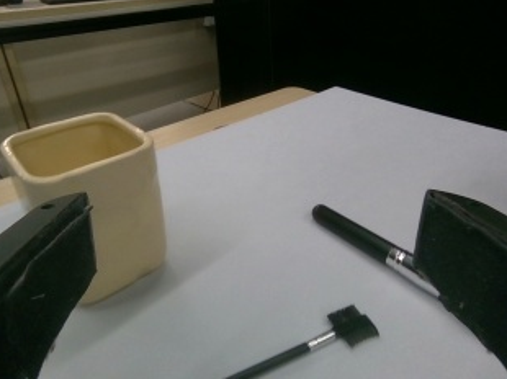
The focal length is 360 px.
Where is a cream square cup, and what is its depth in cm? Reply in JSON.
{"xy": [85, 154], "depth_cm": 27.6}
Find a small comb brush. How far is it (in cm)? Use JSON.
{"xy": [355, 329], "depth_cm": 22.9}
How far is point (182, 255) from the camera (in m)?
0.294
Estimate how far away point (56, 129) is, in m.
0.256
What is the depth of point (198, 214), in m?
0.340
